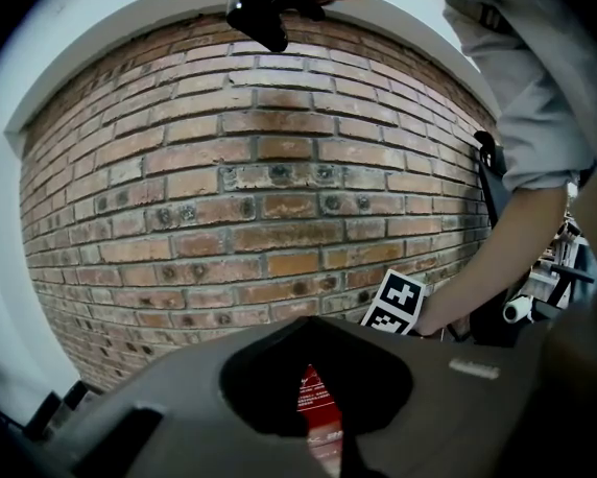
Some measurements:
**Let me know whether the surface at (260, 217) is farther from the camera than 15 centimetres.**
yes

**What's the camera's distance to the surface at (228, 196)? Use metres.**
0.288 metres

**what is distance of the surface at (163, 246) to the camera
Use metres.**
0.276 metres

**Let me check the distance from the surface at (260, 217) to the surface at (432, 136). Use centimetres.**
56.8 centimetres

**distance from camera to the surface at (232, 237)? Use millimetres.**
301 millimetres

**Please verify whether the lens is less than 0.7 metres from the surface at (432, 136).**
yes

